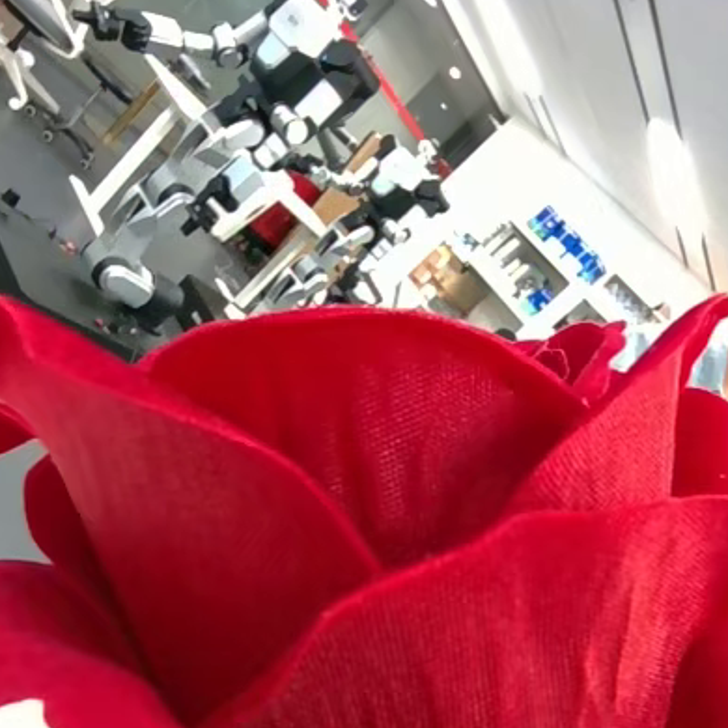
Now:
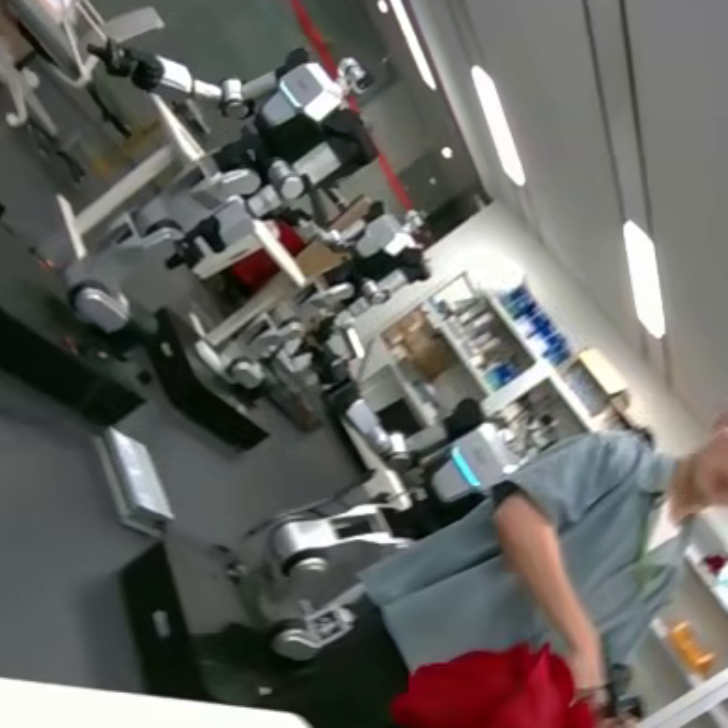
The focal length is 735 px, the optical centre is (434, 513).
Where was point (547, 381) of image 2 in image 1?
[585, 302]
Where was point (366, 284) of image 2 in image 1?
[386, 225]
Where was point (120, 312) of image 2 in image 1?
[144, 286]
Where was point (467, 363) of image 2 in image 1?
[500, 293]
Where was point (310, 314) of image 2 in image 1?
[334, 263]
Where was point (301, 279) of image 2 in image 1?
[320, 228]
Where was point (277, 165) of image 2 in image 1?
[278, 110]
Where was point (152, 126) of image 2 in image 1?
[151, 89]
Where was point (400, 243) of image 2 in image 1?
[416, 177]
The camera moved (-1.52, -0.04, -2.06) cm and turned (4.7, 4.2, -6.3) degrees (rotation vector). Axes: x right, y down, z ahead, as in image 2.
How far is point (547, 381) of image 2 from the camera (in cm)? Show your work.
Match in image 1: (585, 302)
Lens distortion: small
With the camera's turn undone = (585, 302) rotated by (-4.7, -4.2, 6.3) degrees = (546, 382)
Shift in x = 546 - 547 = -1 px, too small to triangulate
Estimated depth: about 567.7 cm
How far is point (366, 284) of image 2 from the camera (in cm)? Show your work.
Match in image 1: (386, 225)
Lens distortion: small
With the camera's turn undone = (386, 225) rotated by (-4.7, -4.2, 6.3) degrees = (362, 285)
Shift in x = 362 - 366 = -4 px, too small to triangulate
Estimated depth: about 386.1 cm
